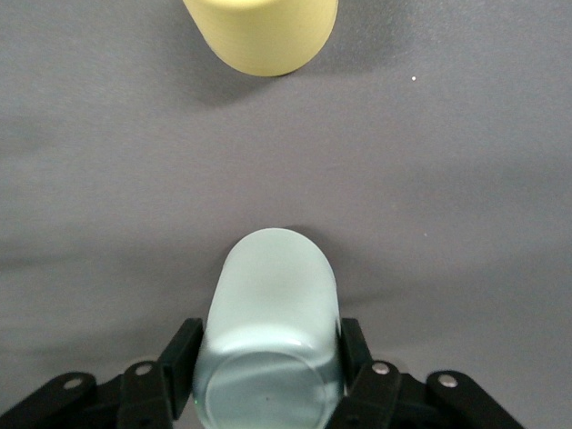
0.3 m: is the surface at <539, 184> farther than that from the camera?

nope

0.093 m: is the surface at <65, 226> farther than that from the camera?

yep

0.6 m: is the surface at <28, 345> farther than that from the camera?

nope

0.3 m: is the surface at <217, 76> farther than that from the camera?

nope

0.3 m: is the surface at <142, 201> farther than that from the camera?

nope

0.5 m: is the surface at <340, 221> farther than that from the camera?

nope

